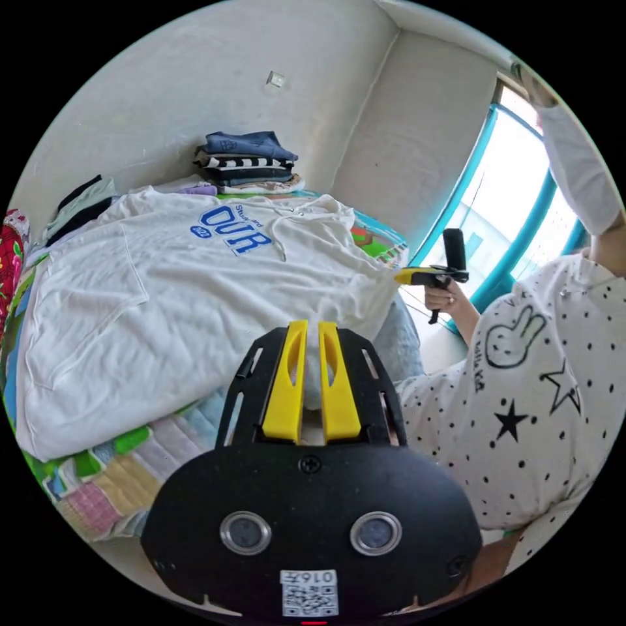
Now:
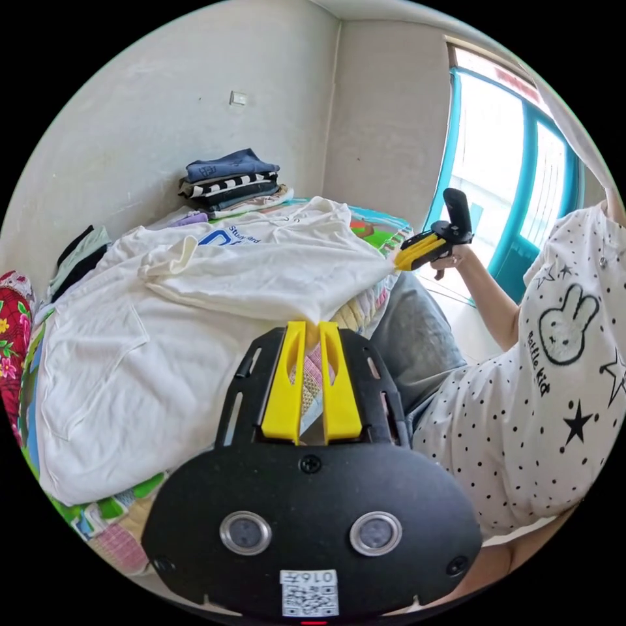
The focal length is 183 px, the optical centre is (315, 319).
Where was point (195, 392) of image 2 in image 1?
[190, 352]
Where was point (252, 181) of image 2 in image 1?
[267, 165]
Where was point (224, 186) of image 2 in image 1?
[240, 163]
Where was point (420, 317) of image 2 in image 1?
[393, 327]
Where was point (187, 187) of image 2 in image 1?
[203, 157]
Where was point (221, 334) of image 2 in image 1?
[220, 305]
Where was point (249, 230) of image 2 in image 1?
[254, 213]
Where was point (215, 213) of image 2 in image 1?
[225, 188]
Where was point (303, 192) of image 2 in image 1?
[314, 185]
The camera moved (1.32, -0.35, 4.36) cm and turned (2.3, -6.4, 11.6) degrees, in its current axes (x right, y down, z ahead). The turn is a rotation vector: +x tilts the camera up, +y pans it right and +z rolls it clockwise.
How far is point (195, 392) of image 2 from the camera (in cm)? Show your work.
Same point in image 1: (190, 352)
Lens distortion: too large to triangulate
Depth by eye ≈ 18.5 cm
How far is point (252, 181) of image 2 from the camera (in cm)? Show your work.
Same point in image 1: (267, 165)
Lens distortion: too large to triangulate
Depth by eye ≈ 75.0 cm
